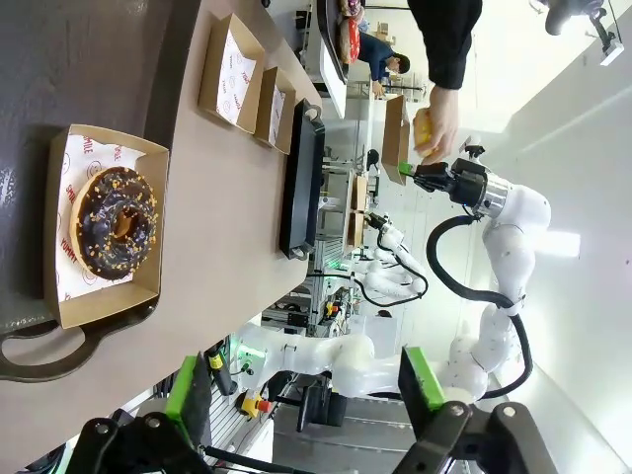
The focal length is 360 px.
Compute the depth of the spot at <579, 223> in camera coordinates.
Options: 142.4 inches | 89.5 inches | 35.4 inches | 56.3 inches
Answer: 89.5 inches
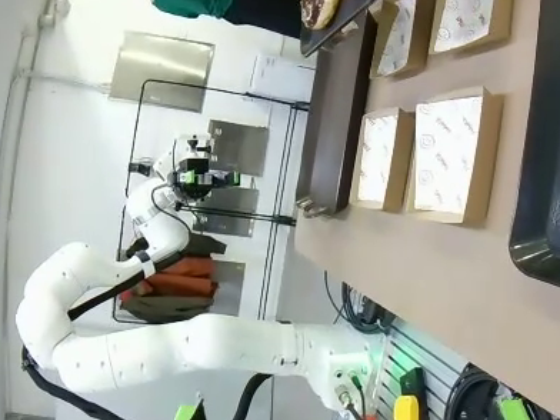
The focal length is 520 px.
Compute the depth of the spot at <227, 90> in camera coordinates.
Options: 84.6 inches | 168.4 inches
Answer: 168.4 inches
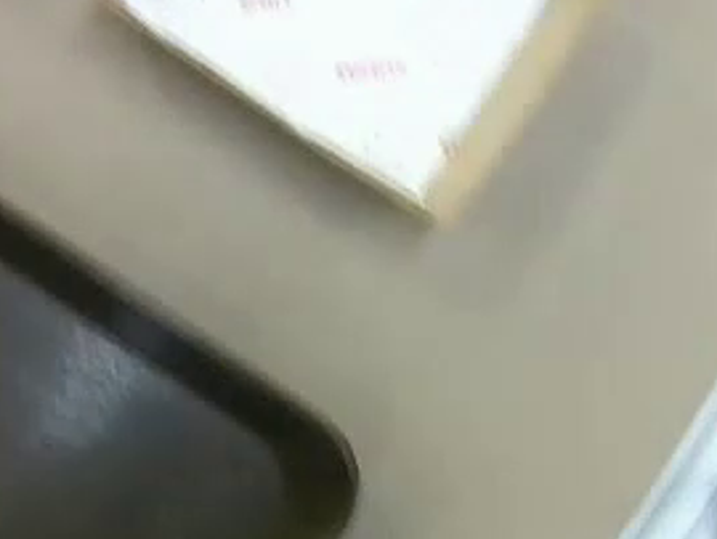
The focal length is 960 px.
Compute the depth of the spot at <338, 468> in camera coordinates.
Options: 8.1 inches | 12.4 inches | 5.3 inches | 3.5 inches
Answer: 12.4 inches
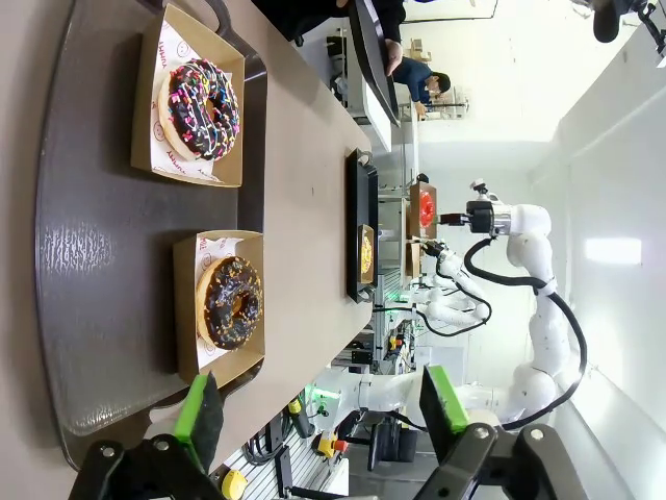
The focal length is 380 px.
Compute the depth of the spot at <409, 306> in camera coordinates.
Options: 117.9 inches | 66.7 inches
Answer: 117.9 inches
